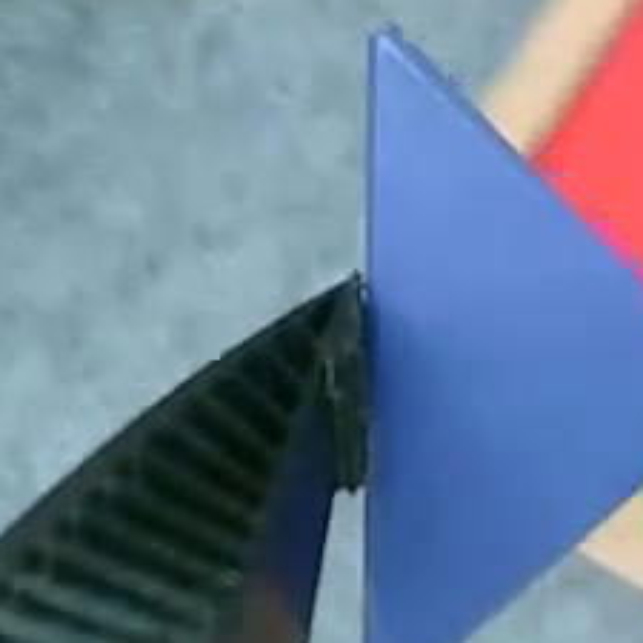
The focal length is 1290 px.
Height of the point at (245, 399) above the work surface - 9.3 centimetres.
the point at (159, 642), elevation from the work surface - 12.0 centimetres.
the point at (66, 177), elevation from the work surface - 0.0 centimetres.
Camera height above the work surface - 18.9 centimetres.
